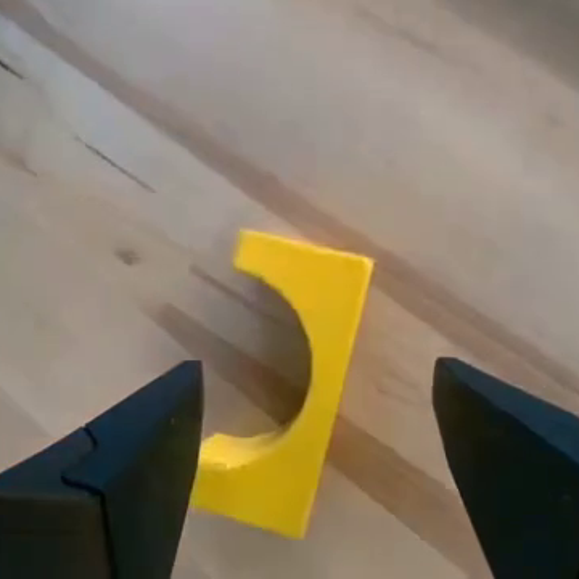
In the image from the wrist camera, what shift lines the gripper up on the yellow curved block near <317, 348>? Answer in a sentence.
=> The offset is 0.002 metres to the left and 0.005 metres up.
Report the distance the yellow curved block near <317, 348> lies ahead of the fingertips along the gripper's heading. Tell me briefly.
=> 0.005 metres along the approach axis.
